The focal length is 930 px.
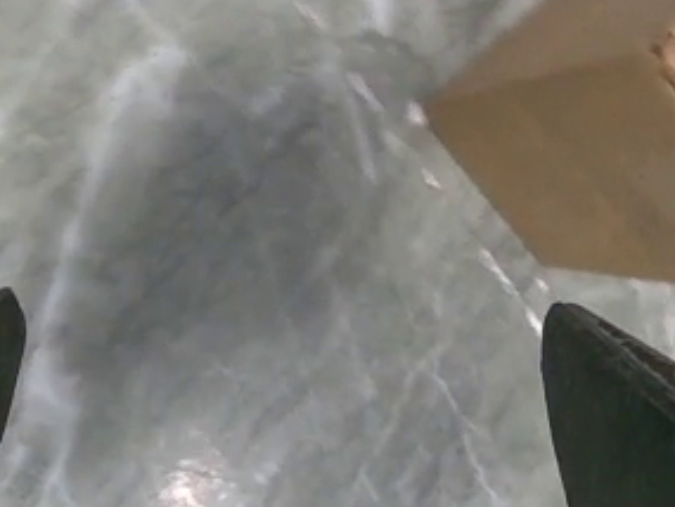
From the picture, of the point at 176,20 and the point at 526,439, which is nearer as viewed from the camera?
the point at 176,20

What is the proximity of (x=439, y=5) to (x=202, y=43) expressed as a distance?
0.222 feet

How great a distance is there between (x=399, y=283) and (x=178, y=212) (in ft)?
0.21

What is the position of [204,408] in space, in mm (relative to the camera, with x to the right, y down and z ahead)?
(-35, 40, 243)

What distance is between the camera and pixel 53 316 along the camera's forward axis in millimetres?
231

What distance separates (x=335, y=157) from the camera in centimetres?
25.0

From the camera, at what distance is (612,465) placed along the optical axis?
0.12 m

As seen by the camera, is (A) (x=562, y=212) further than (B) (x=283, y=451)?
No

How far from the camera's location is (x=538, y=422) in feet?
0.89

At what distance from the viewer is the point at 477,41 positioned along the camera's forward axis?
0.26 metres

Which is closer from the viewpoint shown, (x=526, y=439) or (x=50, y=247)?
(x=50, y=247)

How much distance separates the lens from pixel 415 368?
0.26m

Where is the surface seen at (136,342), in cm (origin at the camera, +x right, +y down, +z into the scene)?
(-5.1, 2.3, 23.7)

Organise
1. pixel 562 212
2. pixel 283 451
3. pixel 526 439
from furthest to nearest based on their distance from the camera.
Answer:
pixel 526 439, pixel 283 451, pixel 562 212

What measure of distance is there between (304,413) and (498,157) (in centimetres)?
8.5

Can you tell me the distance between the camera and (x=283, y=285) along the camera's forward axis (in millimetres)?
247

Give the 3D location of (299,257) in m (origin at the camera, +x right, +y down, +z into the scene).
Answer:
(-0.010, 0.001, 0.248)

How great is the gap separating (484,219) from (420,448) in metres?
0.07

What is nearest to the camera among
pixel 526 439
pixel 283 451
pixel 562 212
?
pixel 562 212

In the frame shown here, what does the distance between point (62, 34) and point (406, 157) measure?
0.10 metres

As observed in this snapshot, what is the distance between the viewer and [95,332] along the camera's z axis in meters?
0.23

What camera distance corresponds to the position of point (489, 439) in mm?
267

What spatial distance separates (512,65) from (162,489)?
138 mm
